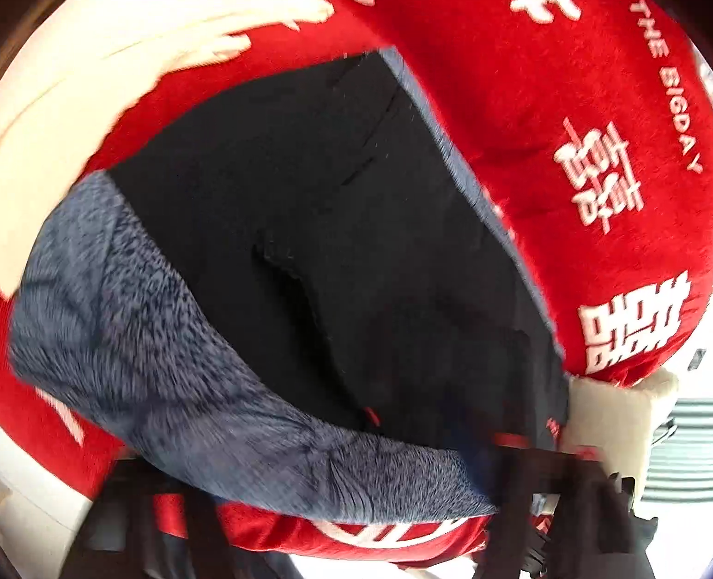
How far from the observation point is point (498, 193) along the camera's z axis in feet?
1.179

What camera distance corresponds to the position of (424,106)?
0.234 m

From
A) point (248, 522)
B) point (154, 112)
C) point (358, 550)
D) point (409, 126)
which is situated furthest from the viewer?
point (409, 126)

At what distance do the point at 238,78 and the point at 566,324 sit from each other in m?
0.659

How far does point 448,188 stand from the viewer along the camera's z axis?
0.244 meters

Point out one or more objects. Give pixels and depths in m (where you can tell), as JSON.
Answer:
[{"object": "cream cushion", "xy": [77, 86]}, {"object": "grey-blue leaf-patterned waistband", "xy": [178, 390]}, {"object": "red blanket", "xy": [561, 108], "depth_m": 0.238}]

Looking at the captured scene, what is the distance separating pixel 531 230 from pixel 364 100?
1.135ft

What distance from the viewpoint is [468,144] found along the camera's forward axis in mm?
324

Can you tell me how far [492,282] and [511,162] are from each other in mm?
192

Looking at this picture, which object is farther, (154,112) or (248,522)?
(248,522)

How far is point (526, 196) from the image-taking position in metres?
0.345

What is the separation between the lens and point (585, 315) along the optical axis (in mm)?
447

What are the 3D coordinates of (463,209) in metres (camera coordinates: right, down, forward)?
(0.104, -0.079, 0.258)

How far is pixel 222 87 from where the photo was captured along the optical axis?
104 millimetres

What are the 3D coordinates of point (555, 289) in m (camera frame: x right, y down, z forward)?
(0.370, -0.007, 0.440)

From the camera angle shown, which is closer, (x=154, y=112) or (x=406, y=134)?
(x=154, y=112)

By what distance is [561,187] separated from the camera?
1.004ft

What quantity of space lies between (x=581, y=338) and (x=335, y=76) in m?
0.684
